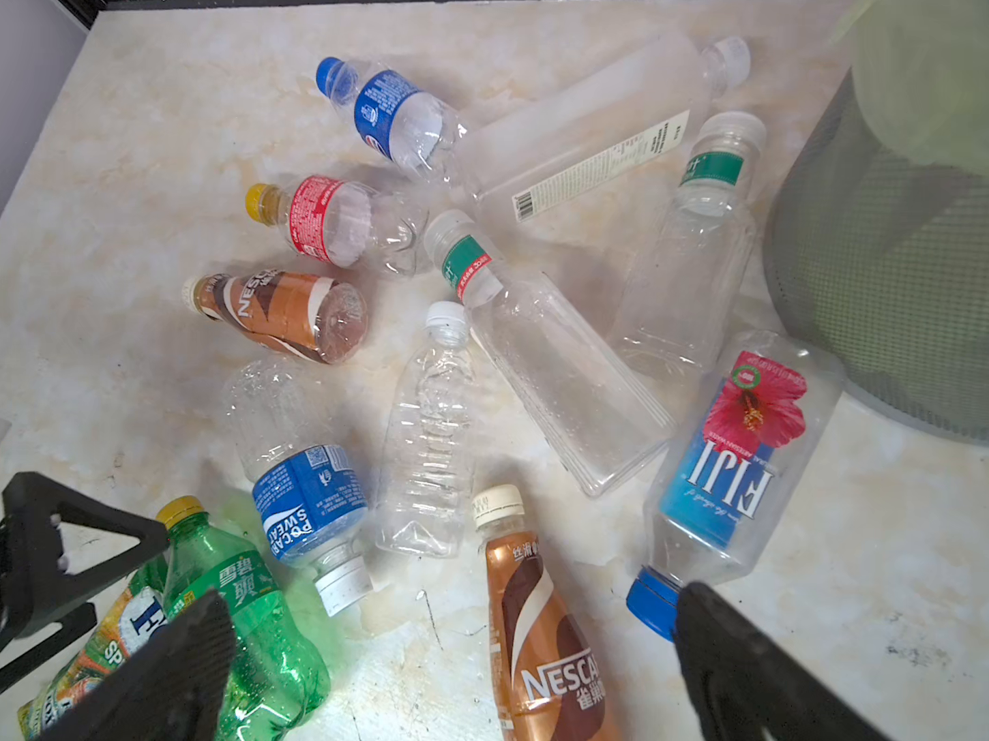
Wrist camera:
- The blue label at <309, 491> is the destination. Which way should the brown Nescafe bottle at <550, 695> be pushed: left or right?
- Left.
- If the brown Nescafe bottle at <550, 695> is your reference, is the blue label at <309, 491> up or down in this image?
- Up.
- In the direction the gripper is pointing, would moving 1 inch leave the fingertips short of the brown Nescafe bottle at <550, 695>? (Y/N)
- Y.
